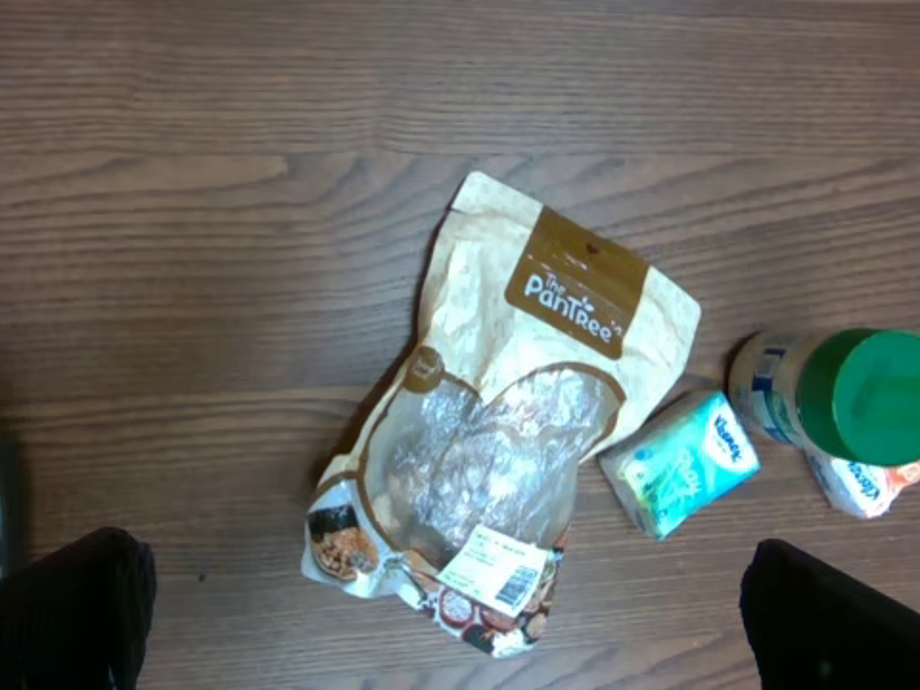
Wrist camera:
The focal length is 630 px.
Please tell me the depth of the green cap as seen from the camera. 28.7 cm.
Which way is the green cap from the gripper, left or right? Right.
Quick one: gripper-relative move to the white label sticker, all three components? Right by 2.5 cm / down by 16.2 cm / forward by 15.5 cm.
